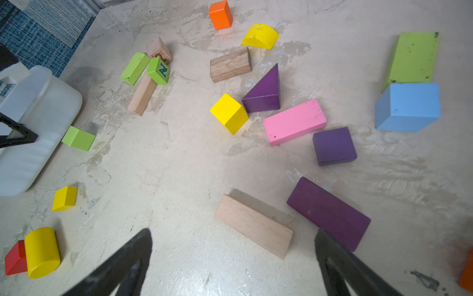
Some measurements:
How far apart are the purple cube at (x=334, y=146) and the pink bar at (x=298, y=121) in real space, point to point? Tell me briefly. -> Straight line: 4.2 cm.
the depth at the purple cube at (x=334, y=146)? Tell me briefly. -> About 16.0 cm.
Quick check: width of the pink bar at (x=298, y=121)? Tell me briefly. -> Around 3.1 cm, I'd say.
